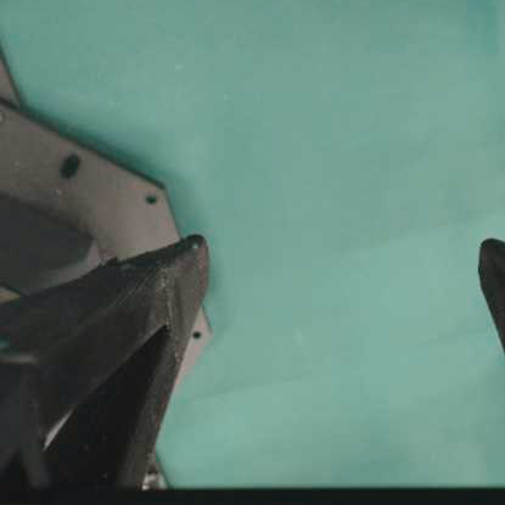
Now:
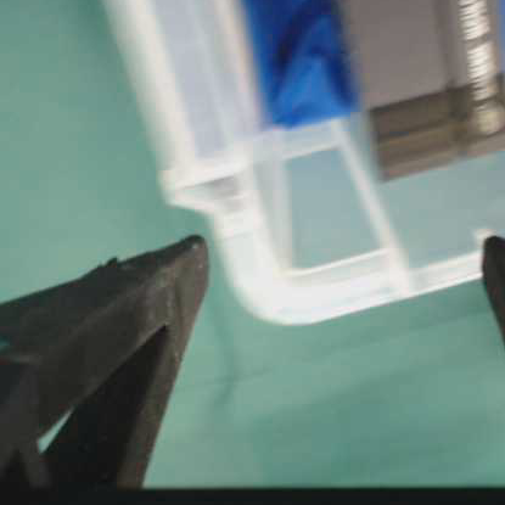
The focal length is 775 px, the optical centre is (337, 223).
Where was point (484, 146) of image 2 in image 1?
out of view
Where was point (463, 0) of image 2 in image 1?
out of view
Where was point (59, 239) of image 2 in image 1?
[406, 159]
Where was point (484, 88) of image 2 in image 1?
out of view
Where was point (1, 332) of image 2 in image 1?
on the gripper
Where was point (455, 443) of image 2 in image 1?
out of view
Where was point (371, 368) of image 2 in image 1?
out of view
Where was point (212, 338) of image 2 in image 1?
out of view
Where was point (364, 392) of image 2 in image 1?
out of view
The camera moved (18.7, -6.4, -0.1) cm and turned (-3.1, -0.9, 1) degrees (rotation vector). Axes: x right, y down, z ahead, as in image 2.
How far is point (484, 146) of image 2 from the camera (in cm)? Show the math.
In image 1: out of view, so can't triangulate
Depth by eye: about 29.3 cm
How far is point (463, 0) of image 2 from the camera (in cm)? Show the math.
In image 1: out of view, so can't triangulate
Depth by eye: about 26.8 cm
